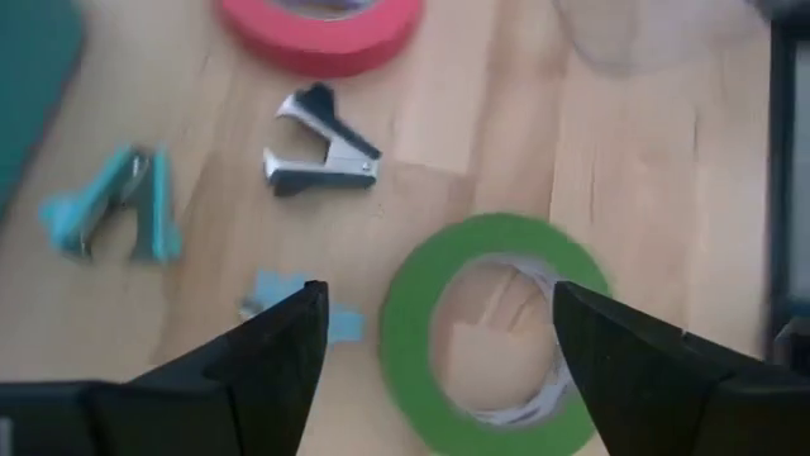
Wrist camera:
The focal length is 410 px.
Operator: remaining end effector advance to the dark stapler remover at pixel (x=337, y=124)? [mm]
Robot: 104 millimeters
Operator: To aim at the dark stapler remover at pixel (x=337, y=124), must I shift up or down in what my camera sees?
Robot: Up
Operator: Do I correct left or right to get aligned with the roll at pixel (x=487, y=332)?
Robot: Right
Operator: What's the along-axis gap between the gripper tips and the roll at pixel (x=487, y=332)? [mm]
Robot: 89 millimeters
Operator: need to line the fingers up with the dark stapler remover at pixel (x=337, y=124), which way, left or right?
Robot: Left
